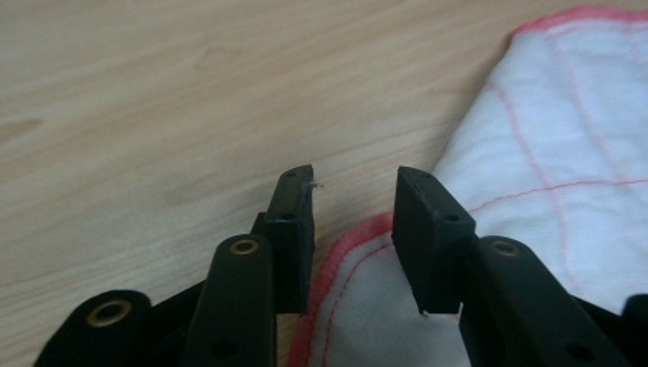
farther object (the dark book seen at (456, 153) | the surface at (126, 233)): Not in frame
